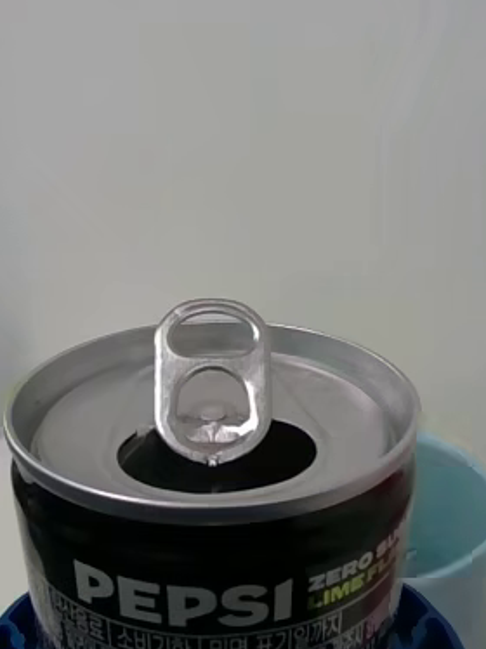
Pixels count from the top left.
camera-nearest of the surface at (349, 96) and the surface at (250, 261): the surface at (349, 96)
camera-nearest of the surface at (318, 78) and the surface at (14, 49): the surface at (318, 78)
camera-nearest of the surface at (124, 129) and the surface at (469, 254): the surface at (469, 254)
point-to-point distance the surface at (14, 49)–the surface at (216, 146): 38.8 cm
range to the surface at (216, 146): 61.4 cm
